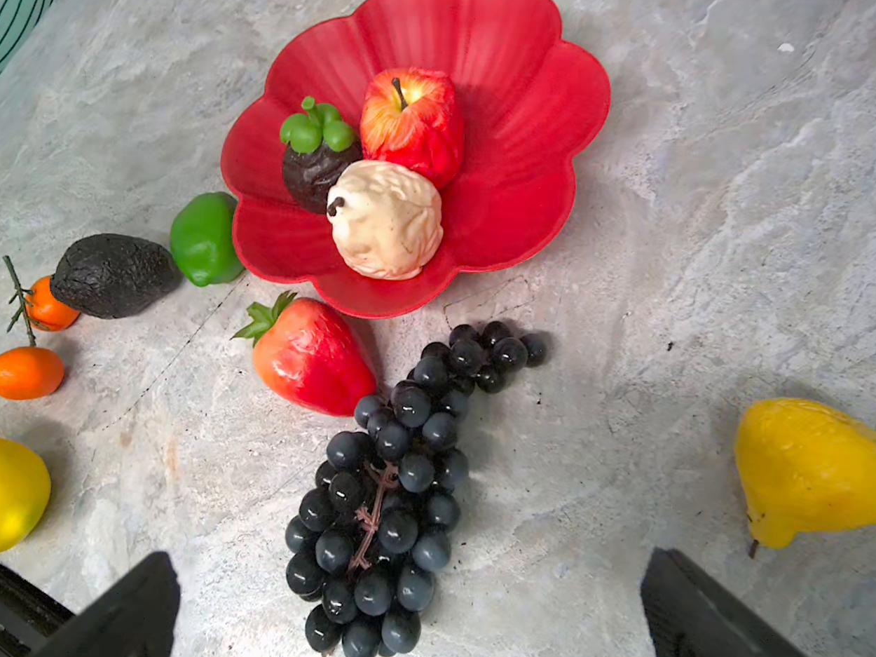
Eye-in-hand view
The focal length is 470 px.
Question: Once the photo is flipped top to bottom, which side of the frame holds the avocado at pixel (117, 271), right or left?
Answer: left

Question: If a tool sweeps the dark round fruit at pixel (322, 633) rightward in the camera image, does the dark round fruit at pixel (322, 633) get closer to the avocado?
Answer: no

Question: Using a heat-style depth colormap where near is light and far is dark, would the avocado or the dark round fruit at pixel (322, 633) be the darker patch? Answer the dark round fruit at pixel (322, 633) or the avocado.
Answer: the avocado

